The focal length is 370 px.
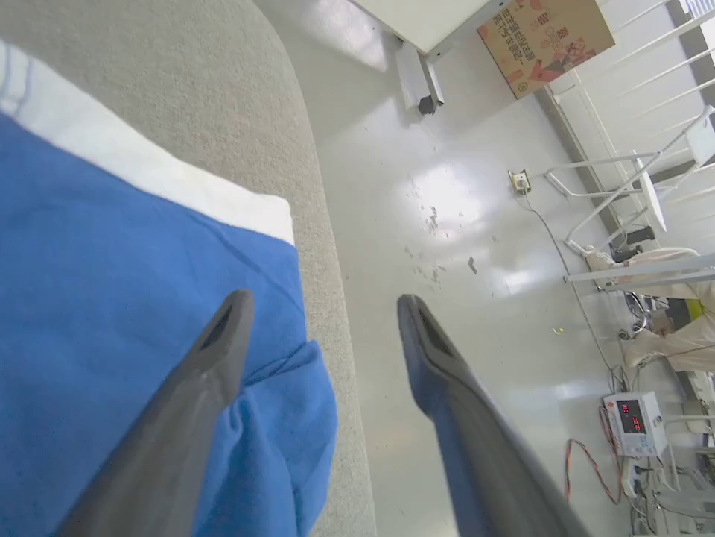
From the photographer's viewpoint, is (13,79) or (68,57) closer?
(13,79)

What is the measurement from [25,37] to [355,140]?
91.2 cm

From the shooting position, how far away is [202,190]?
188 millimetres

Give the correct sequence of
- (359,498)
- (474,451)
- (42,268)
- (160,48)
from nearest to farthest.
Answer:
(474,451), (42,268), (160,48), (359,498)

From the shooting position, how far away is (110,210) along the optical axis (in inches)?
5.74

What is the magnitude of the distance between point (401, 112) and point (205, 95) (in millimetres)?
1111

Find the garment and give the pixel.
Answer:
[20,297]

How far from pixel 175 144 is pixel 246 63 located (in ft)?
0.366

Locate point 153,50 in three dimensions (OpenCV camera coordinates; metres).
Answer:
(-0.112, -0.121, 0.187)

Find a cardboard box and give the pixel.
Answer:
(540, 34)

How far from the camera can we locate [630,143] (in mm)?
2716

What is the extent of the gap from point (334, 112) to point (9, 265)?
0.950 metres

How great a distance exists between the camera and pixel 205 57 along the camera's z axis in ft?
0.720

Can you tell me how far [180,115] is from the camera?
0.190 m

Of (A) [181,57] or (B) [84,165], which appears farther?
(A) [181,57]

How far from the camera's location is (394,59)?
129.1 cm

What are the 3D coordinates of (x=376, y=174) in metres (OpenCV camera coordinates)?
(0.050, -0.254, 1.013)

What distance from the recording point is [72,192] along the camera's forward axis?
0.443ft

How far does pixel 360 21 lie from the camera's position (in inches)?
47.45
